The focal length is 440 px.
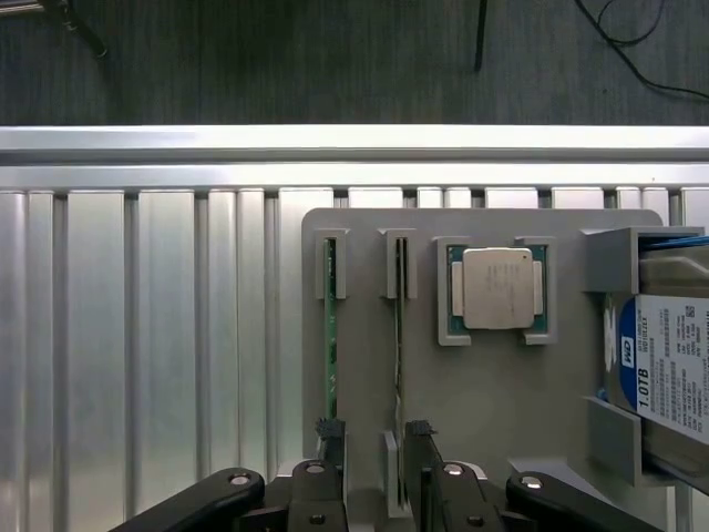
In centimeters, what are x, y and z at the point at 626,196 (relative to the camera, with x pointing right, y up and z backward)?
(16.2, 4.4, -25.7)

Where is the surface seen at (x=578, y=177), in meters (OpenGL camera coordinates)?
(0.133, 0.055, -0.257)

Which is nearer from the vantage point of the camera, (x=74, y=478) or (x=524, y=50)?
(x=74, y=478)

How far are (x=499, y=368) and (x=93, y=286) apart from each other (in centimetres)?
23.1

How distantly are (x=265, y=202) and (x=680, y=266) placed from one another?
20.7cm

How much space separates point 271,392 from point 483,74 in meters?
1.124

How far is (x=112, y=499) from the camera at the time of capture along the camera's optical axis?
0.781 ft

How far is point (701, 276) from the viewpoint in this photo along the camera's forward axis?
6.95 inches

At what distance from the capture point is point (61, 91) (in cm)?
106.6

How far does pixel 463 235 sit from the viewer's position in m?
0.246

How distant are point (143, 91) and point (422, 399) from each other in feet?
3.714

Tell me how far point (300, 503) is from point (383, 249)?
0.545 ft

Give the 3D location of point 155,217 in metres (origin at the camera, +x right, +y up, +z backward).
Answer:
(-0.111, 0.030, -0.244)

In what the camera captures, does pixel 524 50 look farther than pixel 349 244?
Yes

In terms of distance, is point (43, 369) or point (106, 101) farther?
point (106, 101)

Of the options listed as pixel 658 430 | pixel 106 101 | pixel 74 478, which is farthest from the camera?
pixel 106 101

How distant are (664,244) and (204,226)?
0.774ft

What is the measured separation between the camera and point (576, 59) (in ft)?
3.760

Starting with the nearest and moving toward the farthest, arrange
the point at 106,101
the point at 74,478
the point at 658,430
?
the point at 658,430, the point at 74,478, the point at 106,101

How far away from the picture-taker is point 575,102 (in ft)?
3.743

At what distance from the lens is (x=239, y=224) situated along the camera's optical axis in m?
0.247

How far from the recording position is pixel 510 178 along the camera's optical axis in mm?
255

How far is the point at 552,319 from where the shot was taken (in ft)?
0.768
